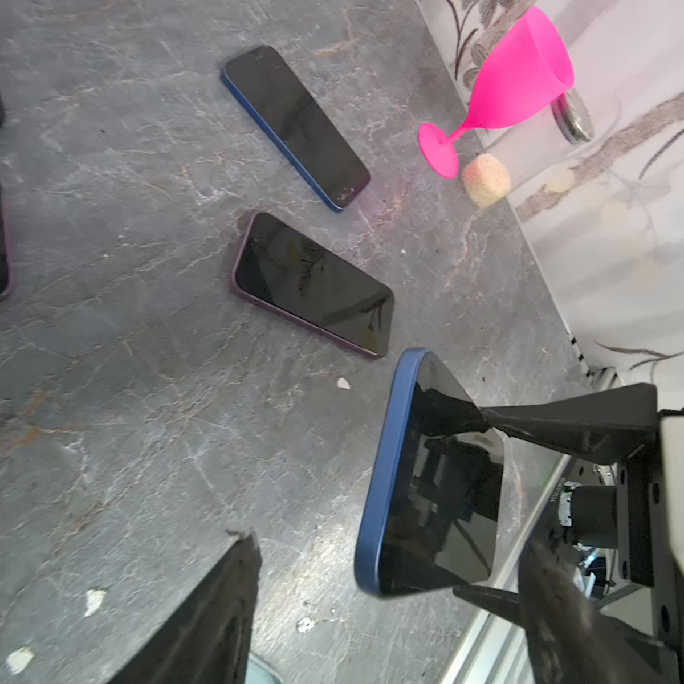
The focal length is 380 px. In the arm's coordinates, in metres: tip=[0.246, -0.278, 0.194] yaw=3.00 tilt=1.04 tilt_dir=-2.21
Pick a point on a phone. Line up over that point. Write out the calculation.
Phone: pixel (260, 79)
Spot straight below the gripper: (348, 553)
Offset right in the image ≈ -0.007 m
Offset up in the image ≈ 0.341 m
Image right, in the arm's axes = (cos(yaw), sin(yaw)) = (cos(3.00), sin(3.00)) = (-0.990, 0.141)
Image up, in the arm's axes = (-sin(yaw), cos(yaw)) = (-0.141, -0.990)
Move = offset right × image right + offset up × image up = -0.007 × (-0.990, 0.141) + 0.341 × (-0.141, -0.990) = (-0.041, -0.339) m
Target = tip + move = (0.246, -0.278) + (-0.041, -0.339) = (0.205, -0.617) m
Distance to move = √((-0.041)² + (-0.339)²) = 0.341 m
Lined up before the move (within 0.02 m)? 0.341 ≥ 0.02, so no
